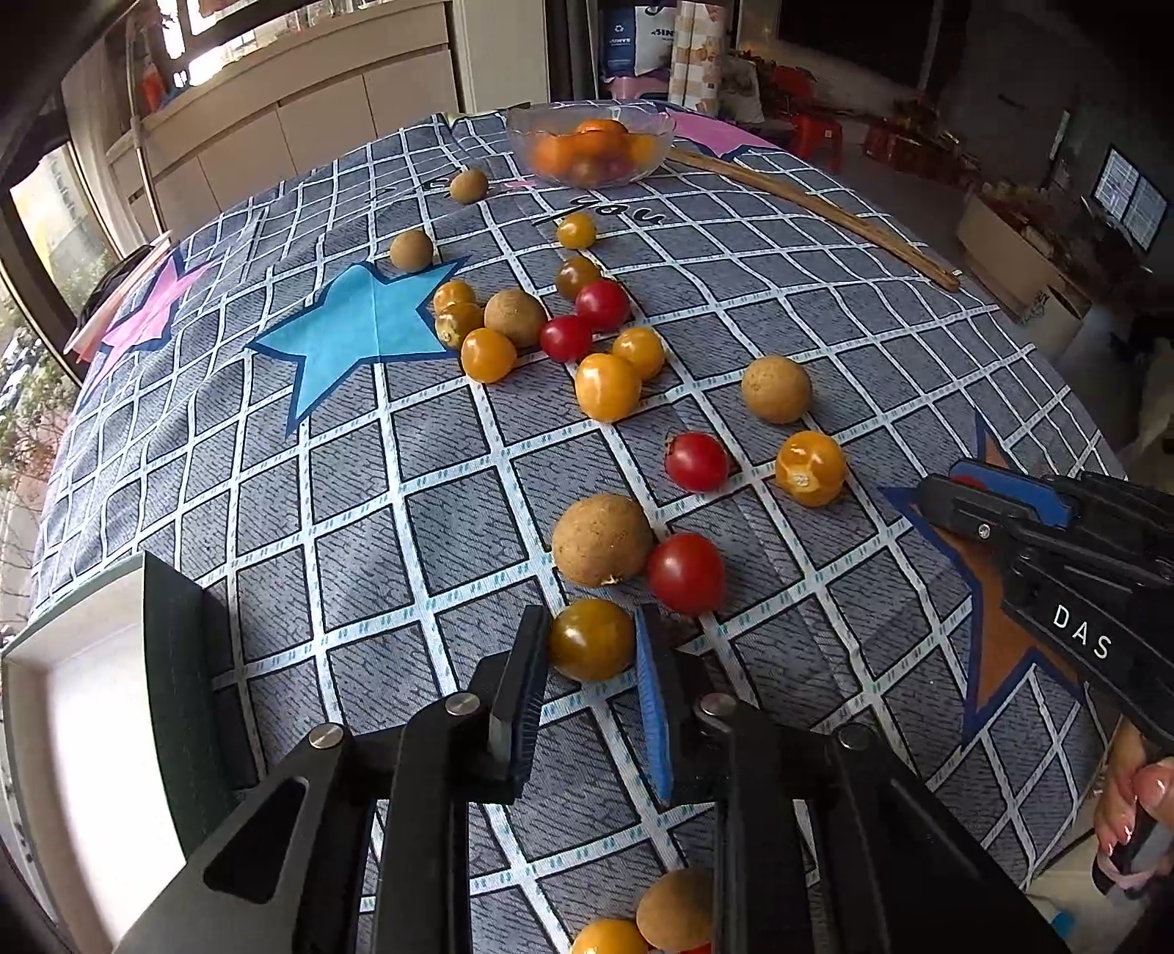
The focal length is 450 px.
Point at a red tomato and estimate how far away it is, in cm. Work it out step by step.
Pixel: (687, 571)
Endpoints: (675, 534), (696, 615)
Apparent size = √((696 - 675)² + (615 - 534)²) = 84 px
True size ≈ 2.4 cm
Distance from the camera = focal length × true size / apparent size = 450 × 2.4 / 84 = 12.9 cm
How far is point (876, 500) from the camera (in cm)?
14.8
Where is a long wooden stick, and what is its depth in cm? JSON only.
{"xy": [739, 173], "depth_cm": 28.1}
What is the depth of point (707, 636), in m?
0.13
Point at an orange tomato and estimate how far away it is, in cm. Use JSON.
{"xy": [808, 465], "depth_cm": 13.4}
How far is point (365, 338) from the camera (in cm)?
19.2
